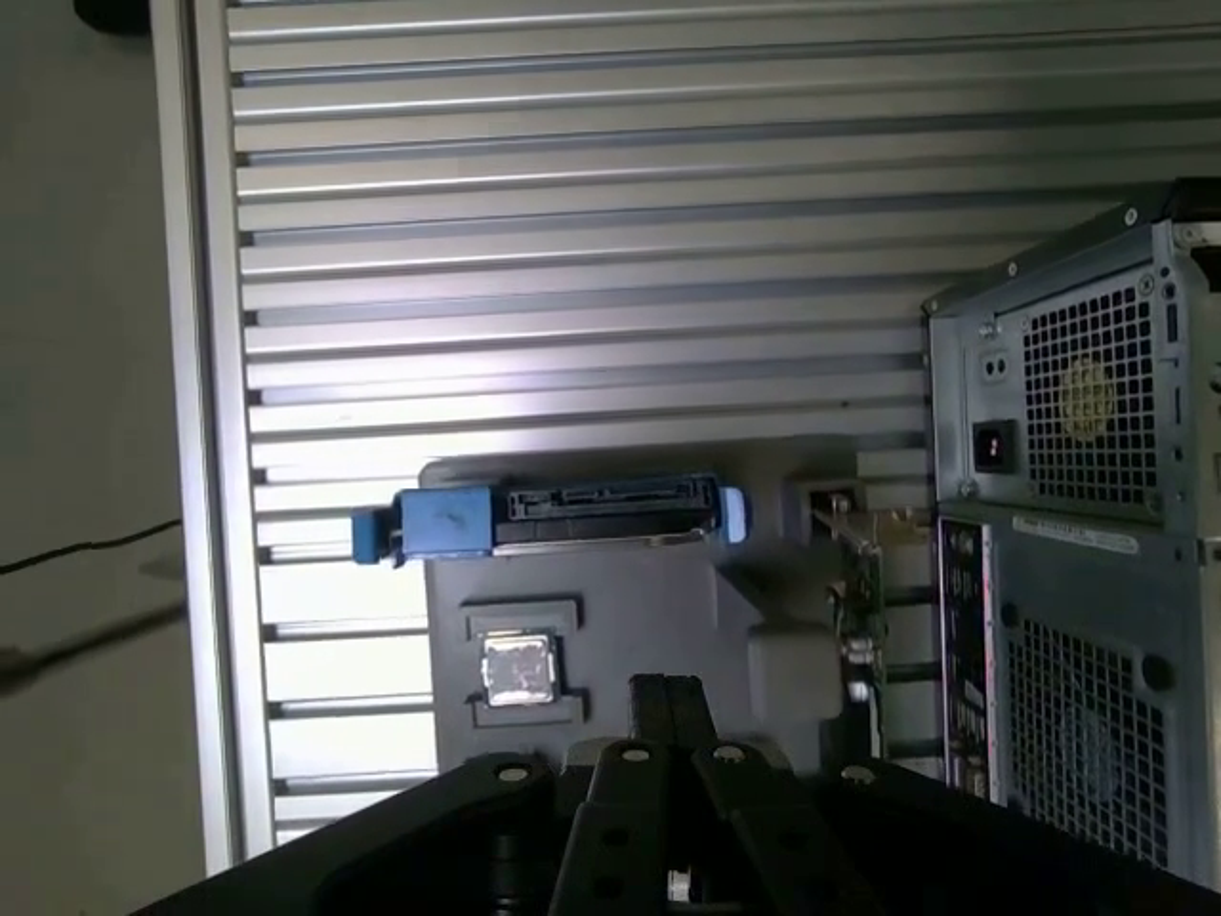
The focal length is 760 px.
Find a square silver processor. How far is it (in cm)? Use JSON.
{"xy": [516, 659], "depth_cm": 35.9}
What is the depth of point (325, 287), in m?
0.376
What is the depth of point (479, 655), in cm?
36.1
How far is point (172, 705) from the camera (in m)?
1.141
